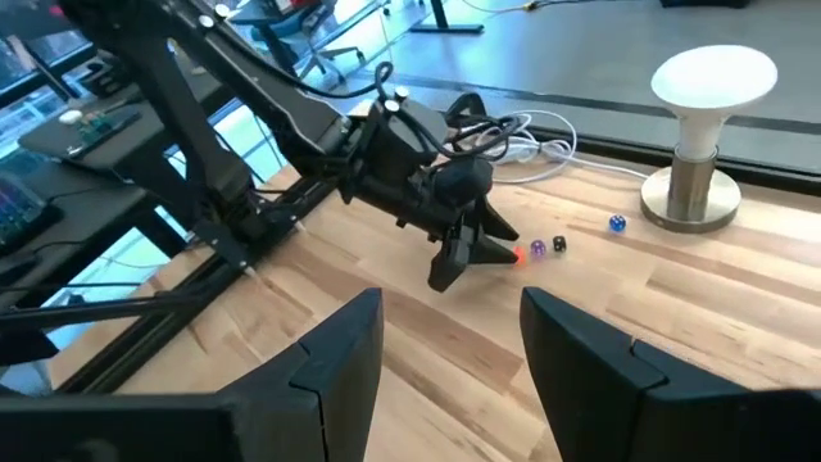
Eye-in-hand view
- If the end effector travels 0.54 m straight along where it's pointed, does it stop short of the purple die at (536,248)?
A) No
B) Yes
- A
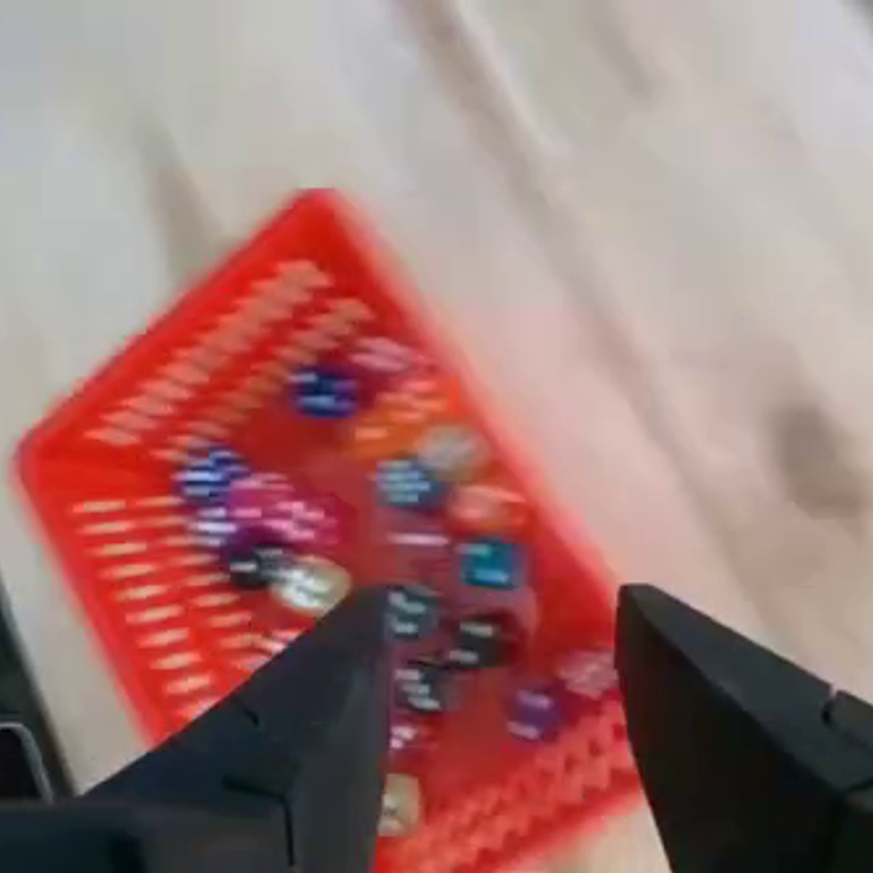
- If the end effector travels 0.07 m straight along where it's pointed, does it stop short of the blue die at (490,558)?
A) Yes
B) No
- A
